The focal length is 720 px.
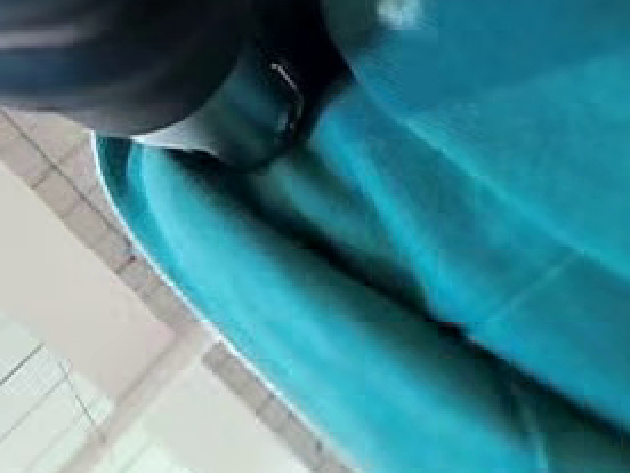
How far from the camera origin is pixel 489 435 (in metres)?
0.080

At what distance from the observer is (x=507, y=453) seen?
7.9cm

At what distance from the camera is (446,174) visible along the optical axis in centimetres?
8.6

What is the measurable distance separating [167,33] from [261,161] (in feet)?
0.100

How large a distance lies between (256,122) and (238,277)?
2.2 cm

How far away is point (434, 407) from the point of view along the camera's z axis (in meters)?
0.084

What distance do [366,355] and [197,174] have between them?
0.114ft

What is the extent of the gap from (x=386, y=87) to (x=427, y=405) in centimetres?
3.9

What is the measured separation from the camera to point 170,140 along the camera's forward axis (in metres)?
0.092

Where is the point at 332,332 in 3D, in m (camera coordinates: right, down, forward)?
(0.002, 0.012, 0.091)

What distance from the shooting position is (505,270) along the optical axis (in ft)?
0.267

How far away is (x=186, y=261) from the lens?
0.356 ft

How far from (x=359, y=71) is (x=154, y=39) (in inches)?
1.30

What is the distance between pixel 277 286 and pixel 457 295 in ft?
0.081

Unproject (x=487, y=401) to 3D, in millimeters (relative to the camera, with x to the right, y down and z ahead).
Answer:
(19, 18, 81)

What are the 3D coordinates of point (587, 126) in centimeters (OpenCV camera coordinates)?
(3.3, -1.3, 8.5)

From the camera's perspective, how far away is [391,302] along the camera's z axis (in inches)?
3.51

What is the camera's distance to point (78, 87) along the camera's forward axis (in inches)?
2.80
